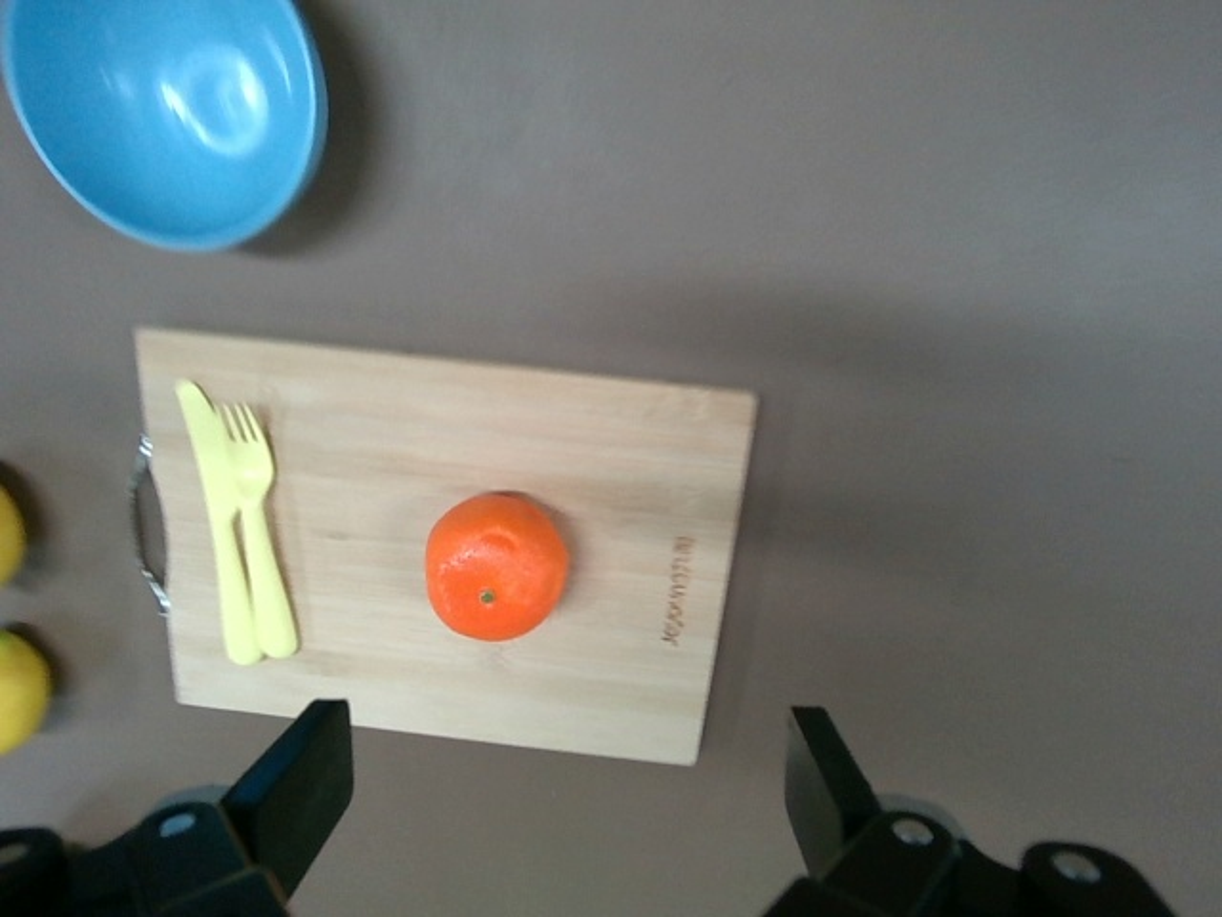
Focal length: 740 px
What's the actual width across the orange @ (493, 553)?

0.070 meters or so.

